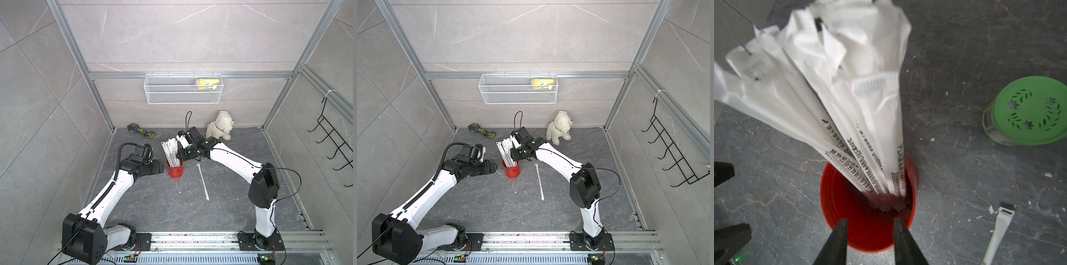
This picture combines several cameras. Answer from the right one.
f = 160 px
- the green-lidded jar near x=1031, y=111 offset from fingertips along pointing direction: 0.097 metres
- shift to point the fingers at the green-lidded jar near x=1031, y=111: right: 0.165 metres / up: 0.036 metres
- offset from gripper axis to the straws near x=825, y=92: left: 0.022 metres / up: 0.072 metres
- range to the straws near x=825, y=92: 0.072 metres
